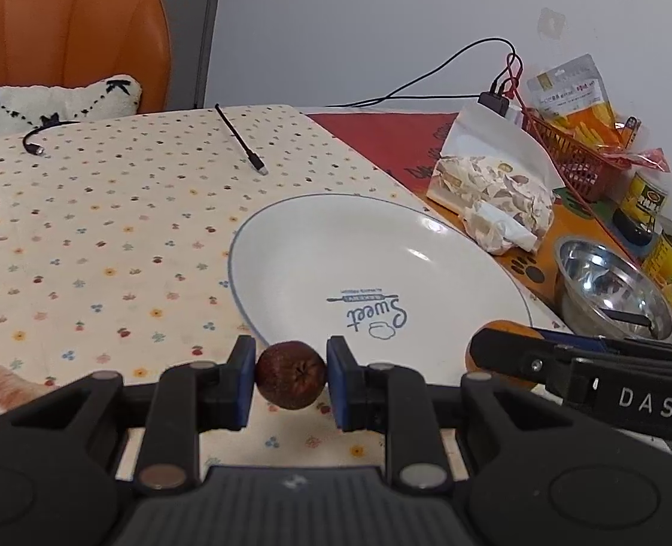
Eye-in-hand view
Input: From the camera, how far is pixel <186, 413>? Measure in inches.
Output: 3.2 inches.
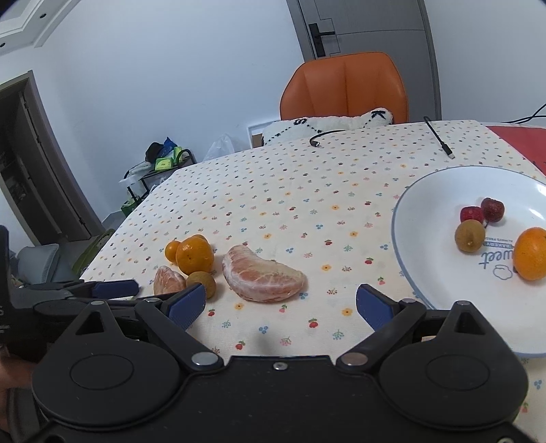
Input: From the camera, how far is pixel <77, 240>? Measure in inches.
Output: 96.5 inches.
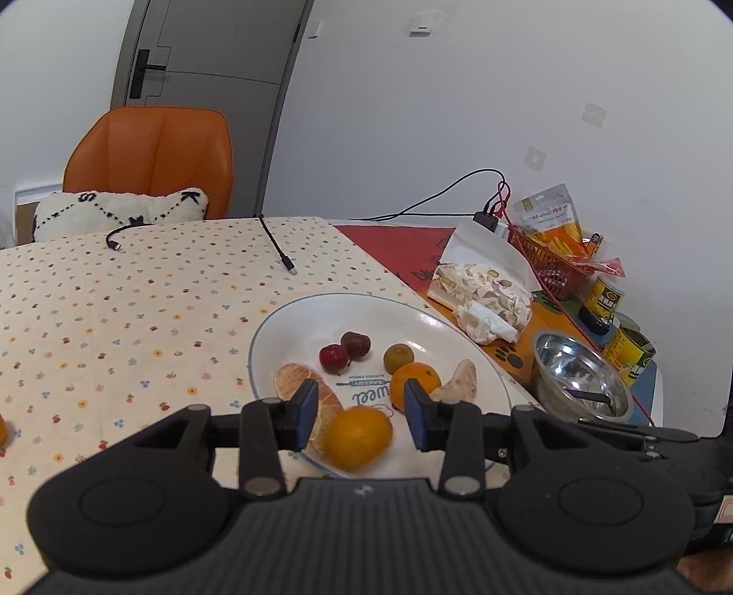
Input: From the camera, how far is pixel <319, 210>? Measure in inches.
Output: 56.3 inches.
